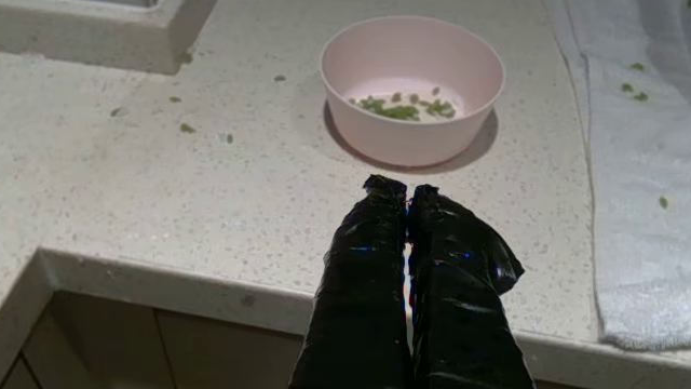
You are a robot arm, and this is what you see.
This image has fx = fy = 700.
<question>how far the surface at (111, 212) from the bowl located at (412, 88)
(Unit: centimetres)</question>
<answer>22.7 cm</answer>
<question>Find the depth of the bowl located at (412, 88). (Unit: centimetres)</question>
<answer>51.7 cm</answer>
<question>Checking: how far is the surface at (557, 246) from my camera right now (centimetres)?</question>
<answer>41.9 cm</answer>
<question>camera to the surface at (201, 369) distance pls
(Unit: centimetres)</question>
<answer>49.1 cm</answer>
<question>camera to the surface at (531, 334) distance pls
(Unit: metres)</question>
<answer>0.374 m</answer>
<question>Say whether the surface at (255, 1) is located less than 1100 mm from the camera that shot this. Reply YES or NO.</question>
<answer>YES</answer>
